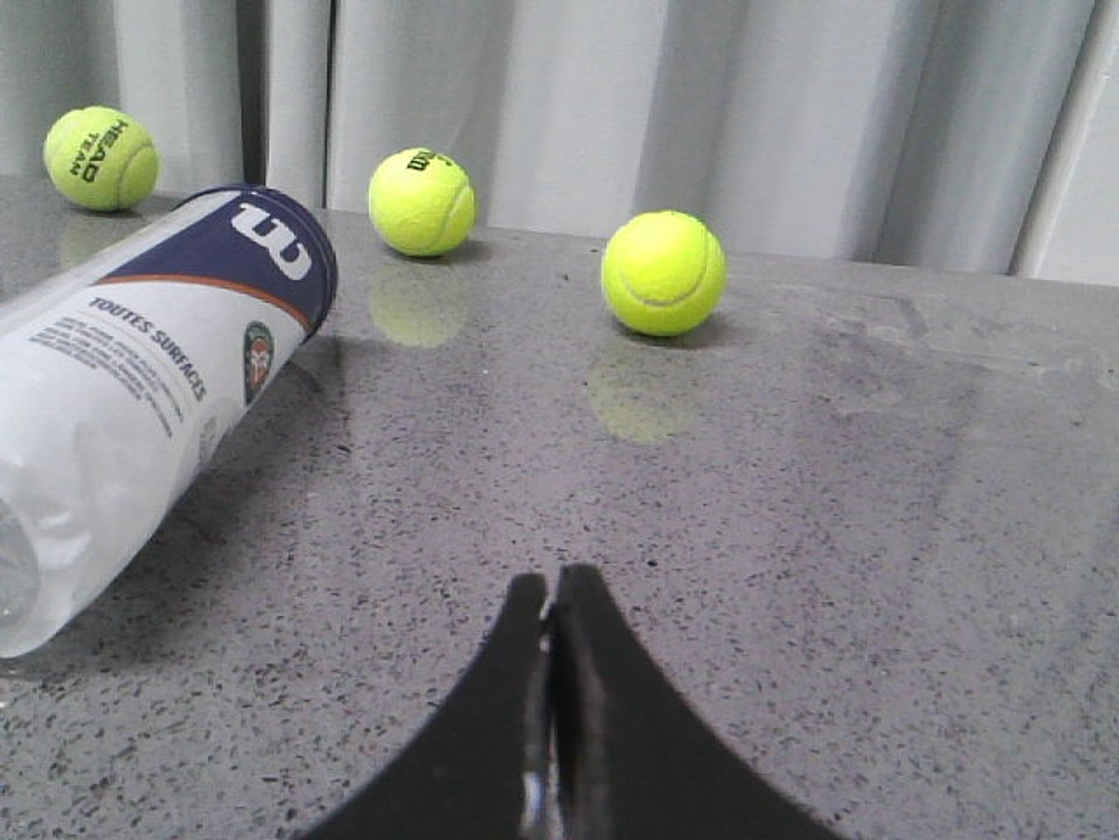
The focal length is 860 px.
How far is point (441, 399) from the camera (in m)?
0.370
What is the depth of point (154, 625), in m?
0.231
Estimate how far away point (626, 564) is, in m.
0.276
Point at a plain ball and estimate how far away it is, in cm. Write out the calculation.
Location: (663, 273)
Edges: (663, 210), (663, 336)
Apparent size = 336 - 210 = 126 px
Actual size ≈ 6.5 cm
Distance = focal length · actual size / apparent size = 860 · 6.5 / 126 = 44.4 cm
